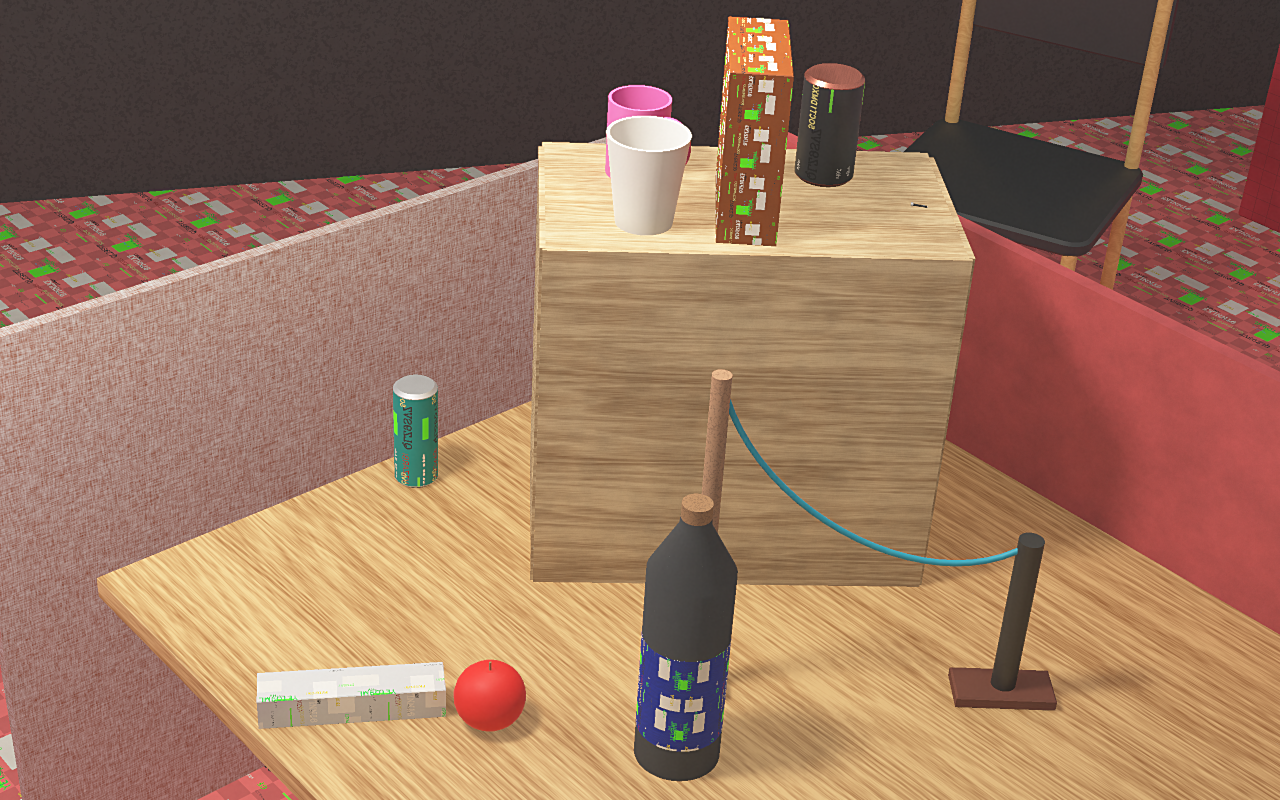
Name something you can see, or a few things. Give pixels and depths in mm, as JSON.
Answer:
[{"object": "cup", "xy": [646, 172], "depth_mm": 1952}]

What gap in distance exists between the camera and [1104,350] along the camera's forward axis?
88.22 inches

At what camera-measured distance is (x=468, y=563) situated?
221.2cm

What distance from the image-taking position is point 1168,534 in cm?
225.7

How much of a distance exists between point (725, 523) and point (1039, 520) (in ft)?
1.42

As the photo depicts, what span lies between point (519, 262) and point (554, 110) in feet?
6.42

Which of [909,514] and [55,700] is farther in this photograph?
[55,700]

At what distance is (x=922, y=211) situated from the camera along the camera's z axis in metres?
2.08

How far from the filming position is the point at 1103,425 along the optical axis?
227.9 cm

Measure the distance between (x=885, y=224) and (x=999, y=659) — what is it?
0.48 meters

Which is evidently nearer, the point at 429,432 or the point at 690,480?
the point at 690,480

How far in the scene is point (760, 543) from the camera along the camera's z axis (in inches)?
85.66

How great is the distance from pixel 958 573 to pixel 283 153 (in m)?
2.72

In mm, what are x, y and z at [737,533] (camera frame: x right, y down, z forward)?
(110, 150, 2167)

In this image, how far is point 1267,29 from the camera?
5175 millimetres

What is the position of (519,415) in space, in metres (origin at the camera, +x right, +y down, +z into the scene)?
(-0.156, 0.020, 2.483)

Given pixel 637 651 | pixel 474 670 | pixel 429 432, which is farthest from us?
pixel 429 432

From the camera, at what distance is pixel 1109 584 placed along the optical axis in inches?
88.33
